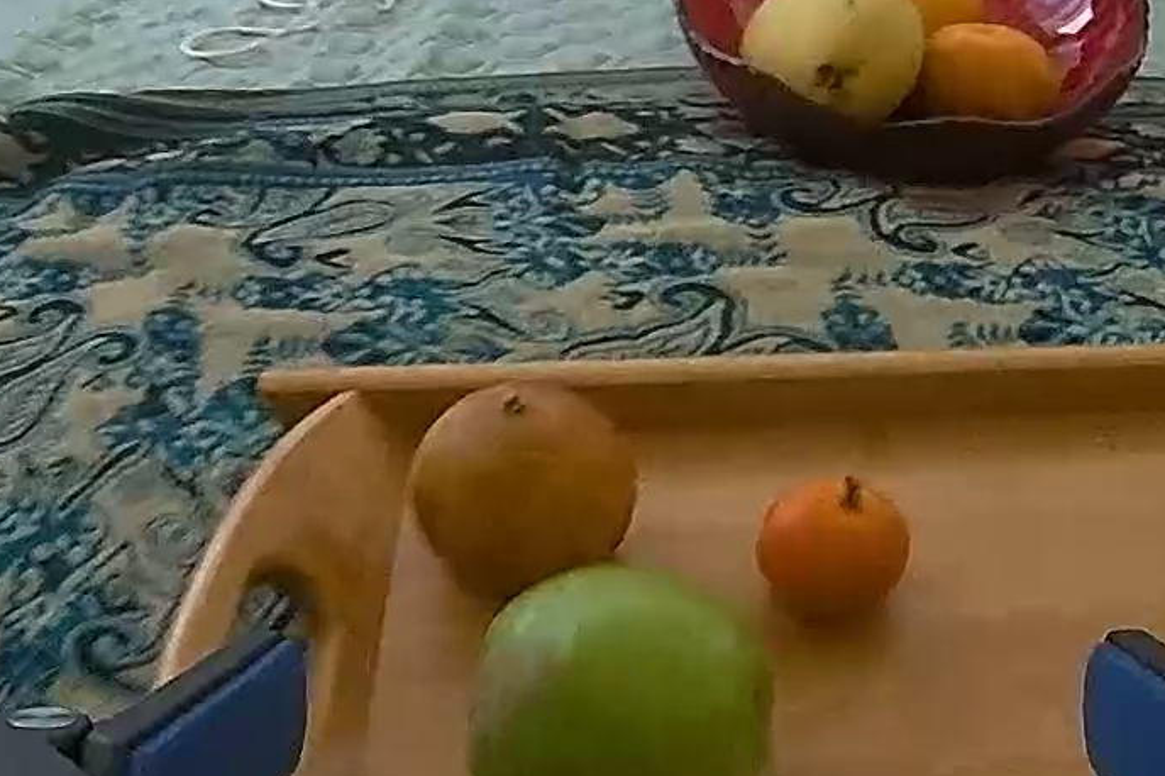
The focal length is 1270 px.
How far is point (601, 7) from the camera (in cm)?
71.0
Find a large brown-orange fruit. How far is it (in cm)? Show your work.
Location: (525, 488)
Edge pixels: (418, 527), (626, 440)
Size in pixels = sqrt((626 - 418)**2 + (527 - 440)**2) = 225 px
Actual size ~ 5.1 cm
Distance from the camera = focal length * actual size / size in pixels = 1270 * 5.1 / 225 = 28.8 cm
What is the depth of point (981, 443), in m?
0.344
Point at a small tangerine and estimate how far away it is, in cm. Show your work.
Location: (833, 548)
Edge pixels: (756, 549), (911, 549)
Size in pixels = 911 - 756 = 155 px
Actual size ~ 3.5 cm
Distance from the camera = focal length * actual size / size in pixels = 1270 * 3.5 / 155 = 28.7 cm
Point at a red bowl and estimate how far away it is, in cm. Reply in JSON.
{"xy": [1084, 14], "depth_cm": 56.0}
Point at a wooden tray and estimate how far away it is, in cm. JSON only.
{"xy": [1050, 370], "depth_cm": 35.1}
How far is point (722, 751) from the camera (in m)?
0.209
